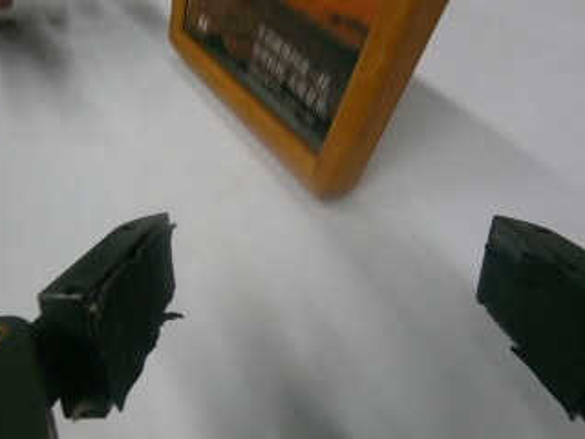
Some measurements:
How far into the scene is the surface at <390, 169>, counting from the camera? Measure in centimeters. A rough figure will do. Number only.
20
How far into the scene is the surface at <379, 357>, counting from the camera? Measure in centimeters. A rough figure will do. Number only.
15
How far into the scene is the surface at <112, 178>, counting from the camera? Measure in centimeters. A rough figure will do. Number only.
20
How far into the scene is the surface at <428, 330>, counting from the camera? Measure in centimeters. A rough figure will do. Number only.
15
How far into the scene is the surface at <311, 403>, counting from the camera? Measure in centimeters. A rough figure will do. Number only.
14
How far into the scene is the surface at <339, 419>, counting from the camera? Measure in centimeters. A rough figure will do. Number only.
13
